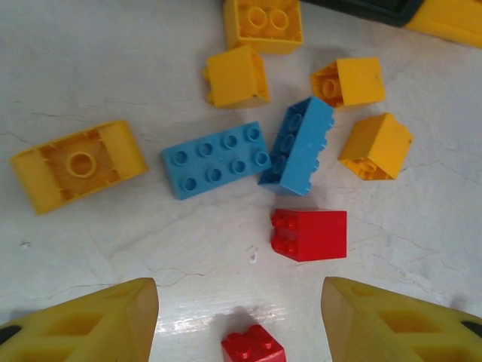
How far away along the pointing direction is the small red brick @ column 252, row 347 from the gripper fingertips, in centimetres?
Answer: 5.1
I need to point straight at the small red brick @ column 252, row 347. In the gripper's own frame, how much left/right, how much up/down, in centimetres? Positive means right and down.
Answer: (0.9, 10.0)
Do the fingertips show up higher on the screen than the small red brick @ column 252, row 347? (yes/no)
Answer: Yes
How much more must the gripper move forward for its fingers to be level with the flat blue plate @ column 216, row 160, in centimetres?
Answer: 9.8
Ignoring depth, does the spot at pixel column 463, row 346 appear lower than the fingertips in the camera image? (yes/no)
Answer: Yes
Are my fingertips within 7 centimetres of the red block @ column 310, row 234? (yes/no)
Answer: No
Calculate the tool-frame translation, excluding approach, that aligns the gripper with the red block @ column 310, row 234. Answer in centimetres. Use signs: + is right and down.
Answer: (4.6, 4.0)
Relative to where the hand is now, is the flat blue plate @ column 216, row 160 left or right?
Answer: left
